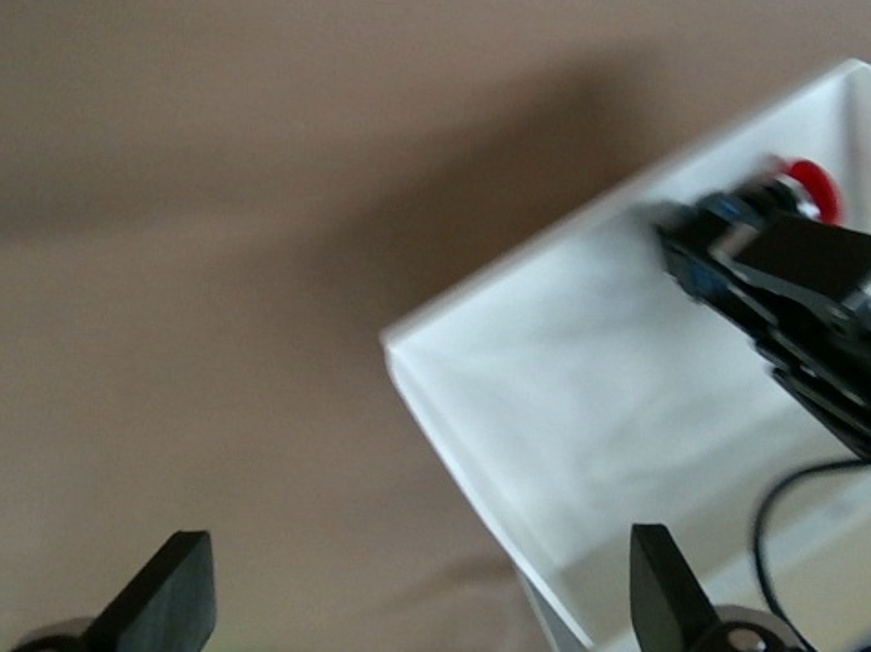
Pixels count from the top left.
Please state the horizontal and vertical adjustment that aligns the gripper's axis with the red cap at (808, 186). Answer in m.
right: 0.179 m / up: 0.090 m
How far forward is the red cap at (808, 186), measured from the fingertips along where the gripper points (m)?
0.197 m
